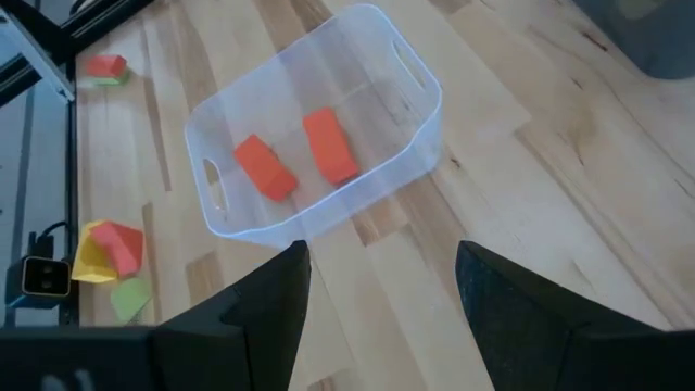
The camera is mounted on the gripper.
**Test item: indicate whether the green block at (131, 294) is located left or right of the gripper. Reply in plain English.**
Relative to the gripper, the green block at (131, 294) is on the left.

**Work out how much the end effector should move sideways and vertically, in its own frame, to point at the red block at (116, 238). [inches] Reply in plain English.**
To line the gripper up with the red block at (116, 238) in its own frame, it should move 10.2 inches left and 4.4 inches down.

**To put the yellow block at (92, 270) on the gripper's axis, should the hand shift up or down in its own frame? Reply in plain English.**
For pointing at the yellow block at (92, 270), the required vertical shift in the gripper's own frame is down.

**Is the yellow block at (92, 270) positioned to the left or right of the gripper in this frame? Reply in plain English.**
The yellow block at (92, 270) lies to the gripper's left.

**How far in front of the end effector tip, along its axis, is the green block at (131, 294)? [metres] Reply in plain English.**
Looking down the gripper's axis, the fingertips are behind the green block at (131, 294) by 0.198 metres.

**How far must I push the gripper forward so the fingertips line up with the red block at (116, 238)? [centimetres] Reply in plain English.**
The gripper's remaining advance to be level with the red block at (116, 238) is 23.1 centimetres.

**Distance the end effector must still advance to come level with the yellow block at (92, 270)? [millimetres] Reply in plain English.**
The approach-axis offset between the TCP and the yellow block at (92, 270) is 217 millimetres.

